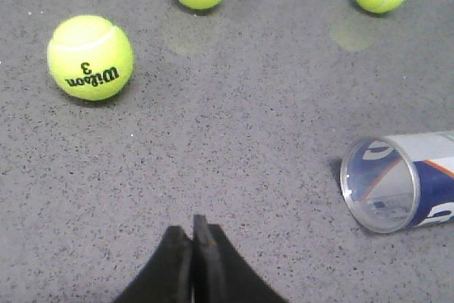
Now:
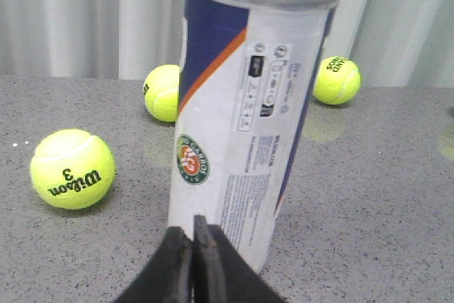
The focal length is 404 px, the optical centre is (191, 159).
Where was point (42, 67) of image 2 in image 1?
out of view
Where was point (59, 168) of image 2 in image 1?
[77, 61]
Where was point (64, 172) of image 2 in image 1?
[83, 65]
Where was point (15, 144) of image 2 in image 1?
[30, 13]
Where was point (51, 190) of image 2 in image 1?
[68, 80]
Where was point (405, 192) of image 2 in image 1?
[417, 126]
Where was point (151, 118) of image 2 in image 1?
[175, 1]
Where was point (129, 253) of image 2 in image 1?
[139, 153]
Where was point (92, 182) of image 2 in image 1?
[109, 79]
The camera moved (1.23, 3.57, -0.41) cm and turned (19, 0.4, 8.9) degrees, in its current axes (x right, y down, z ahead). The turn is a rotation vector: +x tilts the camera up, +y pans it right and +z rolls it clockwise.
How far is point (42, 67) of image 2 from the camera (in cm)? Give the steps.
In image 1: out of view, so can't triangulate
Depth ≈ 58.3 cm
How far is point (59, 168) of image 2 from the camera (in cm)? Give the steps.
In image 1: (77, 61)
Lens distortion: small
Without the rotation = (77, 61) rotated by (-19, -0.4, -8.9) degrees = (73, 215)
Parallax in y = 215 - 168 = 47 px
Pixels from centre = 215 - 159 = 56 px
Depth = (focal length · move down - pixels from centre · move ahead) / parallax = (404 · 3.57 - 56 · (-0.41)) / 47 = (1442.28 - (-22.96)) / 47 = 1465.24 / 47 = 31.2 cm
